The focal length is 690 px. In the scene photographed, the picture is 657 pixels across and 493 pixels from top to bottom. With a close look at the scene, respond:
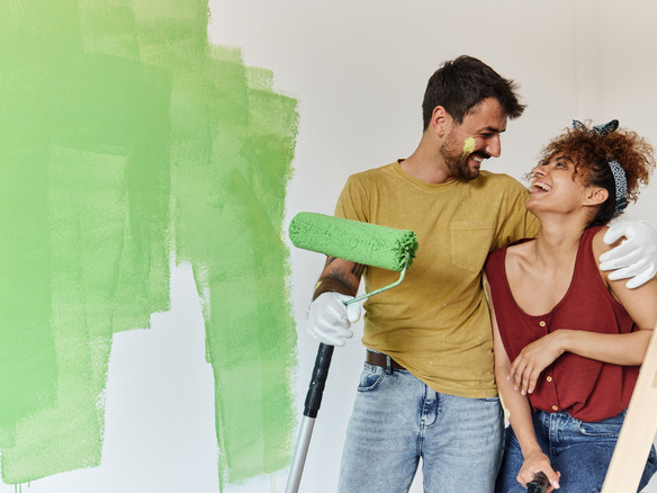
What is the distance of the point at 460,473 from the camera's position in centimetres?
137

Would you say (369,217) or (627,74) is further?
(627,74)

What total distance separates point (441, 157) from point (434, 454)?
2.10ft

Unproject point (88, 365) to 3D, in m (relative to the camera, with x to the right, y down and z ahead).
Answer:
(-0.55, 0.27, 1.59)

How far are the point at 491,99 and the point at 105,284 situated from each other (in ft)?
3.21

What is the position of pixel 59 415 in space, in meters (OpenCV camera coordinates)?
(-0.60, 0.38, 1.55)

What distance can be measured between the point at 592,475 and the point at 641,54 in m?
1.48

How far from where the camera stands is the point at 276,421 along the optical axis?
186 centimetres

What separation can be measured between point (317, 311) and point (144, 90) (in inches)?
29.6

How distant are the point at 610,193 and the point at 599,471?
0.53 m

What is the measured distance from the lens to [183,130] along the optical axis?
1.71 meters

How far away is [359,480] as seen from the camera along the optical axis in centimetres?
141

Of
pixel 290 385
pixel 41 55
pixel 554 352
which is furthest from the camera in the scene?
pixel 290 385

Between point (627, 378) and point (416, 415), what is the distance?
41 centimetres

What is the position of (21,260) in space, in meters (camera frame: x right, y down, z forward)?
(-0.67, 0.03, 1.52)

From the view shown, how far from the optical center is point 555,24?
2.33 meters

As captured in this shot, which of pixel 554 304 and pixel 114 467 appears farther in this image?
pixel 114 467

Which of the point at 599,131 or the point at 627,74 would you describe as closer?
the point at 599,131

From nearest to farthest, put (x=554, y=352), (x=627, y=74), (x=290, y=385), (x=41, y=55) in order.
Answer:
(x=554, y=352)
(x=41, y=55)
(x=290, y=385)
(x=627, y=74)

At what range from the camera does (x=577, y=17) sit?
92.5 inches

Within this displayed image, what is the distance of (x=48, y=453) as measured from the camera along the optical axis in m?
1.55

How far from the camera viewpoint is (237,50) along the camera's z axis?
1781 millimetres

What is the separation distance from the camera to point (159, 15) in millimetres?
1672
